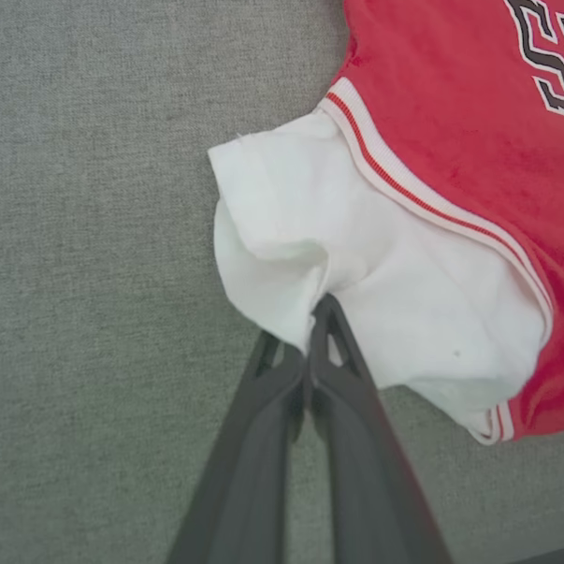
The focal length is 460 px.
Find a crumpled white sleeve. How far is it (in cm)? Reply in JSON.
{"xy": [373, 280], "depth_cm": 13.1}
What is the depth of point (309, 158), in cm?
15.8
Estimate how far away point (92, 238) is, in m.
0.163
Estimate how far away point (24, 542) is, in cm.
14.4
